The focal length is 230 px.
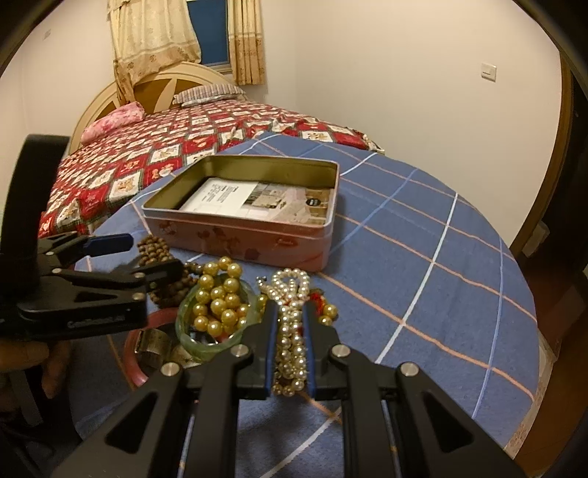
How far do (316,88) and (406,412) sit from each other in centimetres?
244.0

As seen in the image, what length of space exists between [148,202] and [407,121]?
5.058 feet

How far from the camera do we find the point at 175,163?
427 mm

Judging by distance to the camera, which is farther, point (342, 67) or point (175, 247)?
point (342, 67)

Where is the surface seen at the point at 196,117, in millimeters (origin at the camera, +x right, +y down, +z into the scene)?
(-468, -687, 949)

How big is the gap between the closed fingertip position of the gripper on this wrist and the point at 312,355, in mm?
55

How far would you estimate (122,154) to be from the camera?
57.0cm

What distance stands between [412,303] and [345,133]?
0.574 m

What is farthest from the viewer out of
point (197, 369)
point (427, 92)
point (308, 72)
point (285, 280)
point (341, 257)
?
point (308, 72)

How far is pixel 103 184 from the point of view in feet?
1.284

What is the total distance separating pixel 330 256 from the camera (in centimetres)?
21.4

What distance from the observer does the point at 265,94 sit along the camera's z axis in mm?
2029

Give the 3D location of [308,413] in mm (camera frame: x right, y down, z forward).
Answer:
(13, 100, 112)

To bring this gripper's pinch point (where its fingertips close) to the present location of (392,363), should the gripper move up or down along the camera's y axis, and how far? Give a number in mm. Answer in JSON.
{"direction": "down", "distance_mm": 44}

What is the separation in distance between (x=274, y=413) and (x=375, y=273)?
0.481 feet

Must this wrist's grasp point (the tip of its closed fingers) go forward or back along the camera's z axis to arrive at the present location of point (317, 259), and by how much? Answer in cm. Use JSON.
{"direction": "forward", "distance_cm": 5.9}

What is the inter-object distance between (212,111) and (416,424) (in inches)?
55.06

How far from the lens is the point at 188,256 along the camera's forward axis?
8.51 inches

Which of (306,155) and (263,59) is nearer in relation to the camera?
(306,155)

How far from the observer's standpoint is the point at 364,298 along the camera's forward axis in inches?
6.99

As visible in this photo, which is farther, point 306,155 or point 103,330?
point 306,155

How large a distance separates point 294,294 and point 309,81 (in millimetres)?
2479

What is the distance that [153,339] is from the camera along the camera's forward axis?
0.110 m

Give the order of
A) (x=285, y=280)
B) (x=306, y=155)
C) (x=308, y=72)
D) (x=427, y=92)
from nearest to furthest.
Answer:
(x=285, y=280), (x=306, y=155), (x=427, y=92), (x=308, y=72)

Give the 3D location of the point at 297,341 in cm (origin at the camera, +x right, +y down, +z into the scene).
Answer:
(0.5, 4.8, 11.1)

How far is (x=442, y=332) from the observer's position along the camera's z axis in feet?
0.472

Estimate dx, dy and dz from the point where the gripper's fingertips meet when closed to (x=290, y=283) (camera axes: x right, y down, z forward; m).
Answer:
(0.001, -0.015, 0.019)
